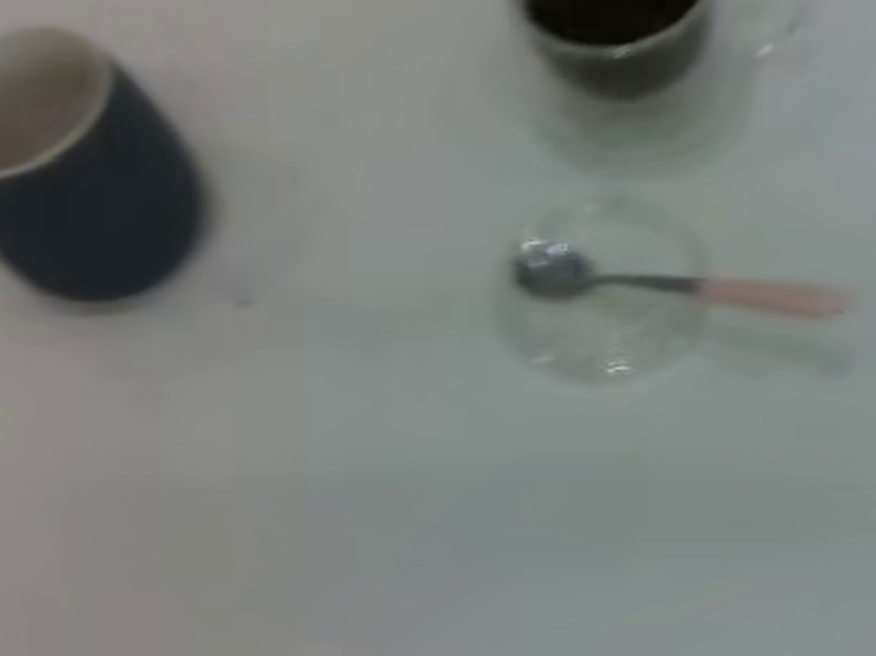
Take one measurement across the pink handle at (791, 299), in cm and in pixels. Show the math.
Actual size ≈ 5.9 cm
Endpoints: (700, 292), (849, 304)
Size in pixels = √((849 - 700)² + (304 - 292)²) = 149 px
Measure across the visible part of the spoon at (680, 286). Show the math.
Actual size ≈ 13.8 cm
Endpoints: (513, 265), (848, 307)
Size in pixels = √((848 - 513)² + (307 - 265)²) = 338 px
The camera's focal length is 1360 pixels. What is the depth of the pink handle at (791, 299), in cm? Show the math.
Depth = focal length × actual size / size in pixels = 1360 × 5.9 / 149 = 53.9 cm
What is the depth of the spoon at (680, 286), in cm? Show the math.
Depth = focal length × actual size / size in pixels = 1360 × 13.8 / 338 = 55.5 cm
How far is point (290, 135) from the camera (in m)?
0.620
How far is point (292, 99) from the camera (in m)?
0.629
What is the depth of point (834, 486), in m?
0.506
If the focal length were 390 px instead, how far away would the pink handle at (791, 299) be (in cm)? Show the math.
Depth = focal length × actual size / size in pixels = 390 × 5.9 / 149 = 15.4 cm
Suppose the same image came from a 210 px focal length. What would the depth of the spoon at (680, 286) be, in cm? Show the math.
Depth = focal length × actual size / size in pixels = 210 × 13.8 / 338 = 8.6 cm
